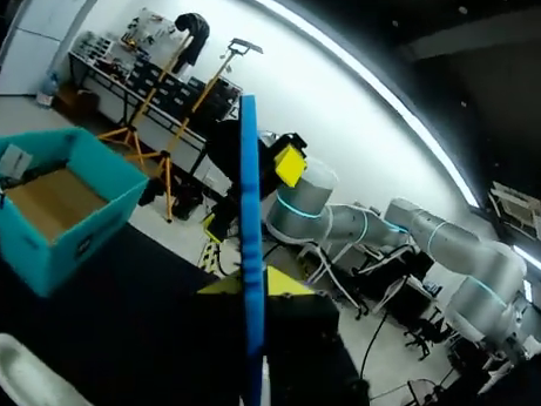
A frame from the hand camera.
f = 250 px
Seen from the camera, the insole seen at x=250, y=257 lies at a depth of 0.08m.
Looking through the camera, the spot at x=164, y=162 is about 2.28m away.
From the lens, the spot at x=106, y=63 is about 2.20m away.
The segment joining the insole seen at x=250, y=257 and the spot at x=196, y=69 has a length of 3.16m.
